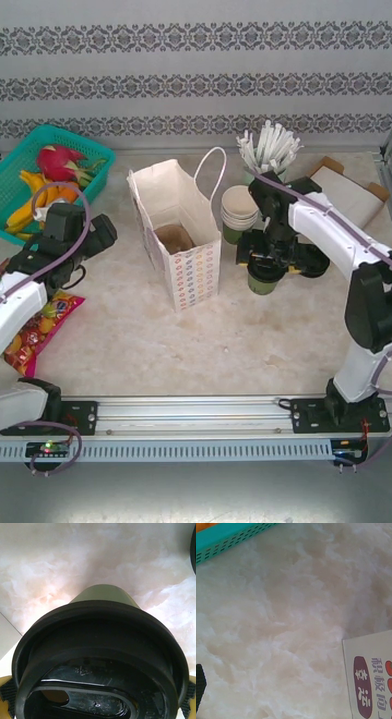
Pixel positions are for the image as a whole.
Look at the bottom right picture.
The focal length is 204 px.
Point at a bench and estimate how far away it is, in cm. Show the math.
Position in the image: (295, 610)
Opposite edges: (266, 531), (350, 710)
Span in the image = sqrt((350 - 266)**2 + (710 - 531)**2) = 198 px
Physical span ~ 27.8 cm
Depth = focal length * physical span / span in the image = 204 * 27.8 / 198 = 28.6 cm
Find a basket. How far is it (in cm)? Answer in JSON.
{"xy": [249, 525], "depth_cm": 17.6}
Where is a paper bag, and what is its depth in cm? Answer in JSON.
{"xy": [383, 654], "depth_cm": 21.1}
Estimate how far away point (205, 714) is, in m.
0.213
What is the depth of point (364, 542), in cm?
36.5
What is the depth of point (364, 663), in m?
0.241
